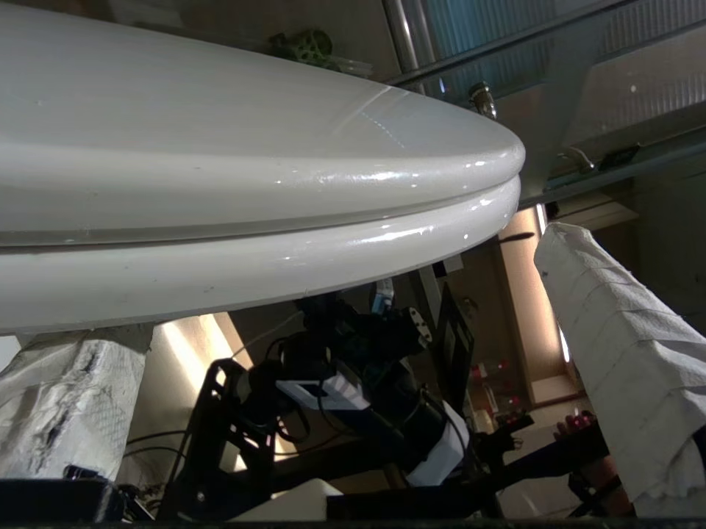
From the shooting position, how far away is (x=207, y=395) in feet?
2.289

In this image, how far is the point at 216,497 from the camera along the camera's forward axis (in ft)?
1.983

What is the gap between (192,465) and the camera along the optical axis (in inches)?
23.86

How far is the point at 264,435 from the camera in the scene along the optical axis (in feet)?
2.275

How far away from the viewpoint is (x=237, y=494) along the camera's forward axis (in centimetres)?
62.3

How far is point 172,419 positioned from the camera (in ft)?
2.296

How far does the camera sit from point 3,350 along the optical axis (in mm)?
372
